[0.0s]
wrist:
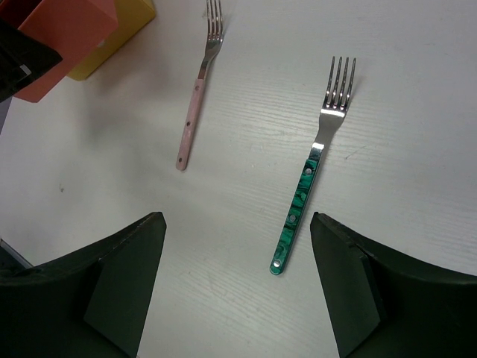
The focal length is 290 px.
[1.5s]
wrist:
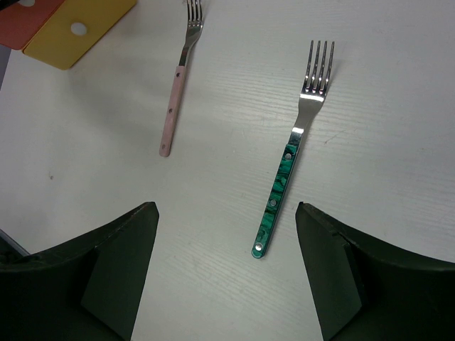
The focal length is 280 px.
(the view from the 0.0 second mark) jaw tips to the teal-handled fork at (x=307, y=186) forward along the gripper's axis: 4 inches
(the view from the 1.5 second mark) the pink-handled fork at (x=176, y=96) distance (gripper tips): 9 inches
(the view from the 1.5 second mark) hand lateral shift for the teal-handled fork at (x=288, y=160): 2 inches to the right
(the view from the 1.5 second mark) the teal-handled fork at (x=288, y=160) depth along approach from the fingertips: 4 inches
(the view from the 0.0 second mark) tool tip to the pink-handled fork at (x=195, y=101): 10 inches
